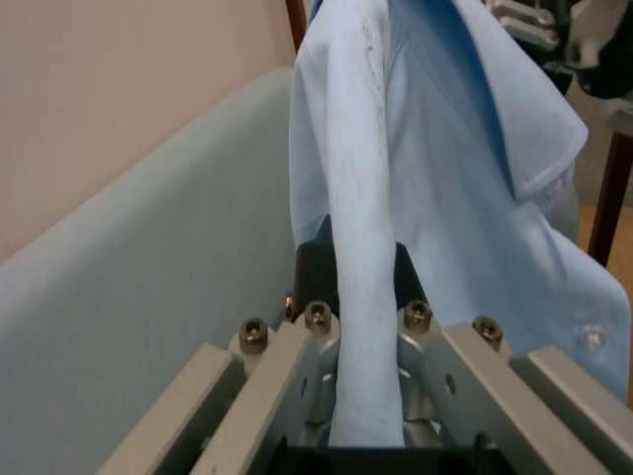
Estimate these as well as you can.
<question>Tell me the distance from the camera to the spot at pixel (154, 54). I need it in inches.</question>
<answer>24.6</answer>
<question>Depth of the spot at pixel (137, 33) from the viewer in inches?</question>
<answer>23.3</answer>
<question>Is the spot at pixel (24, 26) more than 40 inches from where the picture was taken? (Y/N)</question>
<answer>N.</answer>
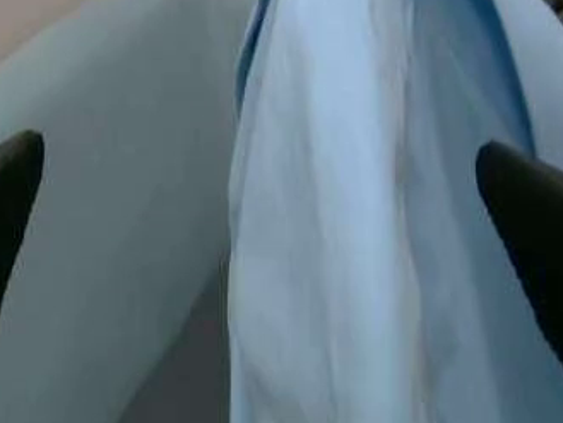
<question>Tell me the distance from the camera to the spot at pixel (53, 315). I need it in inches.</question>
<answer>27.0</answer>
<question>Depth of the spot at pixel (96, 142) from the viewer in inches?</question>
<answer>27.9</answer>
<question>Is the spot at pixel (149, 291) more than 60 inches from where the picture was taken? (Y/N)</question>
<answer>N.</answer>
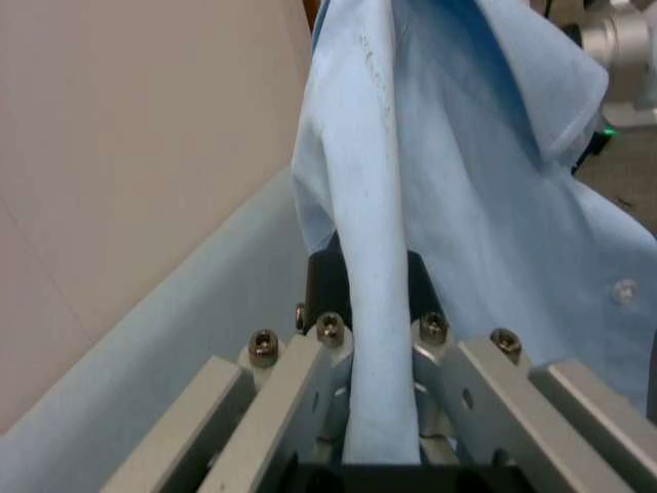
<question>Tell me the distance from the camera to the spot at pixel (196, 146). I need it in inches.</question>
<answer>26.9</answer>
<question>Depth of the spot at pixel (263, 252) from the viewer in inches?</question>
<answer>27.7</answer>
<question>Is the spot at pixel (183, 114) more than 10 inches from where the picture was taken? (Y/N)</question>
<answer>Y.</answer>
